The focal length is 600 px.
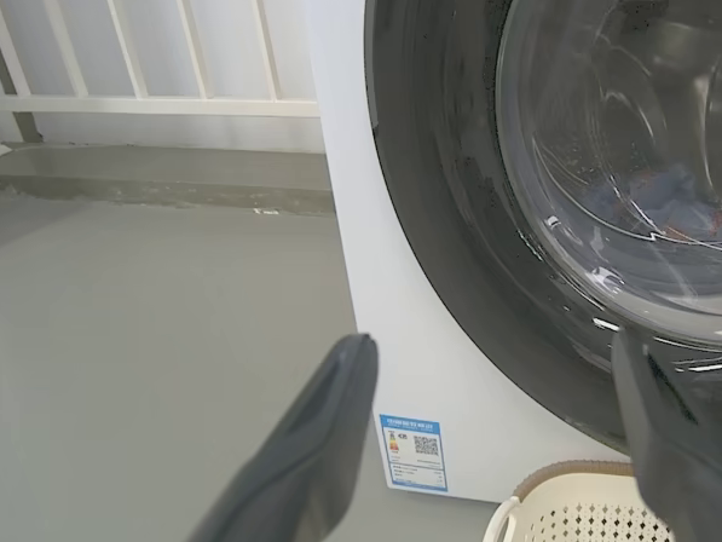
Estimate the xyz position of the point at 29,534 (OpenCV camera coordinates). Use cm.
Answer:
(-35.8, 29.0, 75.5)

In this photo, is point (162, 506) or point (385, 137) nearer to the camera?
point (385, 137)

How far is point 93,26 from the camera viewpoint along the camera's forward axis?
1454mm

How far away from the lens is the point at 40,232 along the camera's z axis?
1564 mm

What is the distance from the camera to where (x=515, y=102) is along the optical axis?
1.356 ft

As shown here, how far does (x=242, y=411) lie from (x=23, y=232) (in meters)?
0.988

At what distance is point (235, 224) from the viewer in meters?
1.436

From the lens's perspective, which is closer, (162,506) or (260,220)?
(162,506)

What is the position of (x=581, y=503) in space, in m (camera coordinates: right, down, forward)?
(0.195, 0.212, 0.509)

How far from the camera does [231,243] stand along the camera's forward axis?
134.3 centimetres

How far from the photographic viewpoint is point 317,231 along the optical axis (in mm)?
1344

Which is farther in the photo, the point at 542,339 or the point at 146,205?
the point at 146,205

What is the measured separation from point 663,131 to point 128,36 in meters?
1.281

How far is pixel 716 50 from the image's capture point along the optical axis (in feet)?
1.143

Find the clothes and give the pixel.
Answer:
(671, 196)

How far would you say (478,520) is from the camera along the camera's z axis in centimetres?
62.8

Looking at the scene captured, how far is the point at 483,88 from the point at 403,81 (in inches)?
2.29
